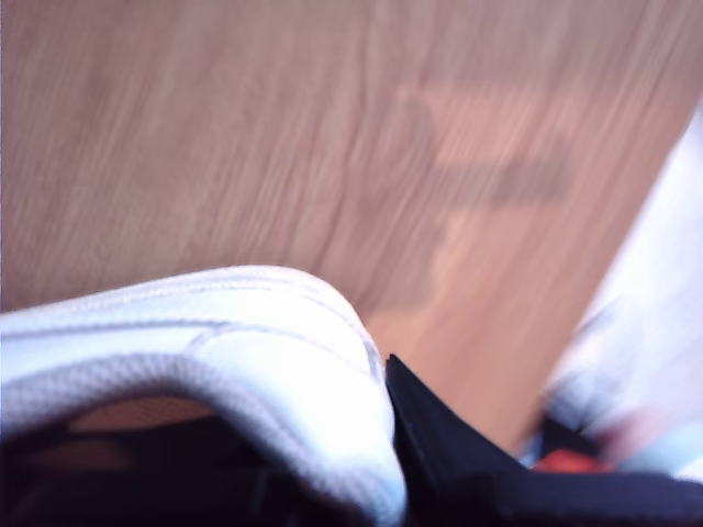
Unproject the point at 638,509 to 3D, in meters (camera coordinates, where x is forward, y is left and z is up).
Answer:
(0.052, -0.029, -0.026)

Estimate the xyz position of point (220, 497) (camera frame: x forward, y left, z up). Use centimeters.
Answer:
(5.4, 1.5, -2.5)

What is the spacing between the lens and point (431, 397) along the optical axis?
4.14 inches

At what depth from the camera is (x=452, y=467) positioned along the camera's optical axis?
0.08 metres

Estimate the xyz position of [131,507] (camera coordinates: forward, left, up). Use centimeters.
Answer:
(5.3, 2.4, -2.6)

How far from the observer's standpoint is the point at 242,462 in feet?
0.27

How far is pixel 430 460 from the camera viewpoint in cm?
8.3

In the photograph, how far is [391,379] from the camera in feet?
0.37

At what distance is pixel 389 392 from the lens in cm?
10.9

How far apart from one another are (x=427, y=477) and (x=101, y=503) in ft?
0.16

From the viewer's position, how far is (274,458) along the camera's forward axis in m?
0.08

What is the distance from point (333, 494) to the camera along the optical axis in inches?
2.99

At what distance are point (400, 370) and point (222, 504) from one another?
7.1cm

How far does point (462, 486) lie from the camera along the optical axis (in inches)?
2.62
